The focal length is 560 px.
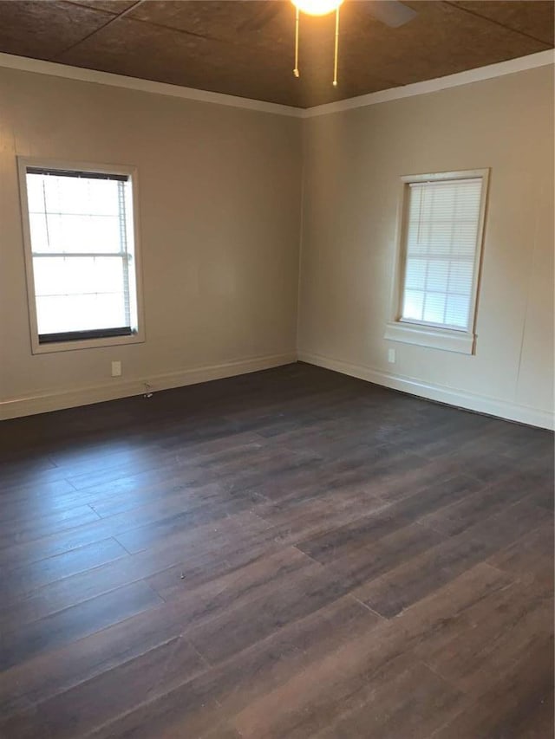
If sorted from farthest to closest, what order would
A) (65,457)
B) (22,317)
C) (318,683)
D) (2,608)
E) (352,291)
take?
(352,291) > (22,317) > (65,457) > (2,608) > (318,683)

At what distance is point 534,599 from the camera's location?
2.40 meters

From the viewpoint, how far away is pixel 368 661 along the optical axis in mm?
2037

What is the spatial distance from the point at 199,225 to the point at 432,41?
2.53 metres

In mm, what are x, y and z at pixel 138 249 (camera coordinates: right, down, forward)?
(-1227, -1055, 4969)

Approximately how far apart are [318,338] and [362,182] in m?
1.70

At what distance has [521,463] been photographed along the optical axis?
378cm

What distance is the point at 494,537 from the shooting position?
2.88m

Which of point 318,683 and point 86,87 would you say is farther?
point 86,87

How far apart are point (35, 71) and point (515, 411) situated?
454cm

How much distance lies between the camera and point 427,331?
509 centimetres

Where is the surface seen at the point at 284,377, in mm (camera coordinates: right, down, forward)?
(68, 81, 5863)

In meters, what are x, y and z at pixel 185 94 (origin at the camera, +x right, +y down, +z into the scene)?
(-0.82, -2.44, 5.00)

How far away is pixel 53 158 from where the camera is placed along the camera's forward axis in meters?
4.40

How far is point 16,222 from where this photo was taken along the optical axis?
14.2ft

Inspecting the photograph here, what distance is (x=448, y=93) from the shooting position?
4629 mm

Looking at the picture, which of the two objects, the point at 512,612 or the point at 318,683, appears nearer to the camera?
the point at 318,683

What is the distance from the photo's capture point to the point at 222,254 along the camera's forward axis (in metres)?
5.58

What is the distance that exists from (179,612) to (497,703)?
1.21 meters

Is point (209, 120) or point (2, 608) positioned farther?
point (209, 120)

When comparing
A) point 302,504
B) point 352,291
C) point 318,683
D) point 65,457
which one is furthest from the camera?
point 352,291

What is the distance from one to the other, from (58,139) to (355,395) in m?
3.31

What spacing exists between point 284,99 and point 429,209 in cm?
179
